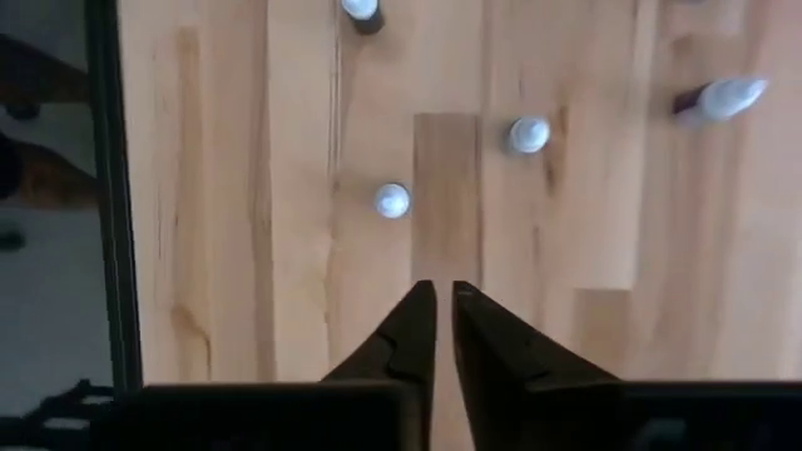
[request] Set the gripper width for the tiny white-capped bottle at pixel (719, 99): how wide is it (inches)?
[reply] 0.8 inches
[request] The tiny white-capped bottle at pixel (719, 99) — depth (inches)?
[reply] 7.6 inches
